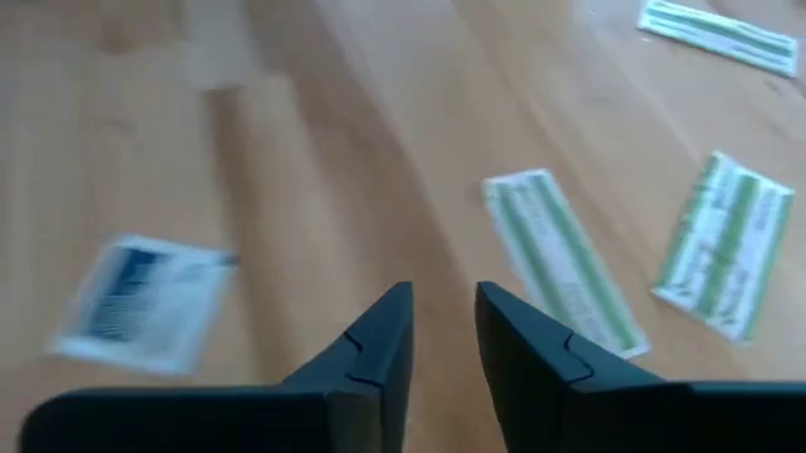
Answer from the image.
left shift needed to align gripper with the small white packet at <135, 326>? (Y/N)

Y

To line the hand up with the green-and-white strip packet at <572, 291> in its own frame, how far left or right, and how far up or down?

right 5.6 centimeters and down 2.8 centimeters

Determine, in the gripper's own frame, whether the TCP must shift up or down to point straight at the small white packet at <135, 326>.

down

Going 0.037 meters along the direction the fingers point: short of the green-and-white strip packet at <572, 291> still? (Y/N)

Y

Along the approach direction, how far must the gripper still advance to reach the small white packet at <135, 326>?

about 3.6 centimeters

